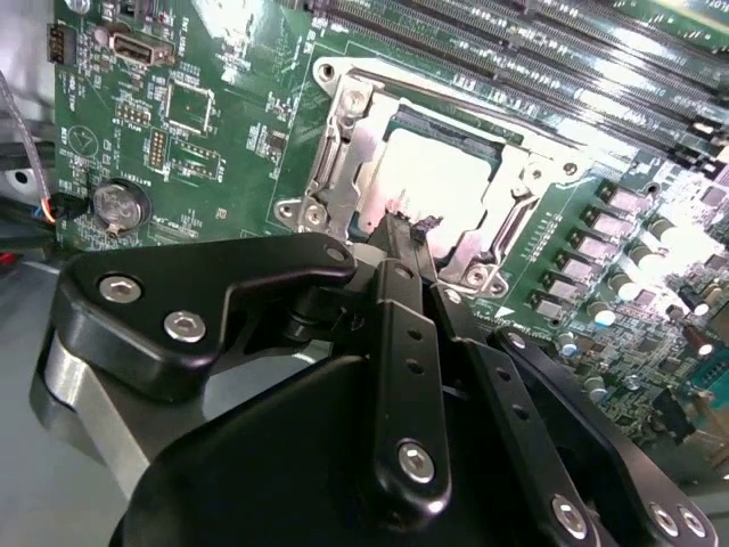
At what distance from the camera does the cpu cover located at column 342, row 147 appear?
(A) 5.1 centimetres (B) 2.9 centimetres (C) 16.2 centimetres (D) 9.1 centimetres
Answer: C
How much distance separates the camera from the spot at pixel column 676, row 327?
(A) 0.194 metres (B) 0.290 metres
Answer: A
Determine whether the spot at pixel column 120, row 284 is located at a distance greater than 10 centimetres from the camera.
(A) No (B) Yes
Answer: A
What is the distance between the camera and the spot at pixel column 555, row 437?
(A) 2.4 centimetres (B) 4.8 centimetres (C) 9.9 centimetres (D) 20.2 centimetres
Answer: C
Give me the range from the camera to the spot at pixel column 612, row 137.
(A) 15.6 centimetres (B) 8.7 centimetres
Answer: A
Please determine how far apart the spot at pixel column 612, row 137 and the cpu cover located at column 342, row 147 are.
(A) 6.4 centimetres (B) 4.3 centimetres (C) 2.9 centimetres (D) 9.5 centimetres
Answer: D
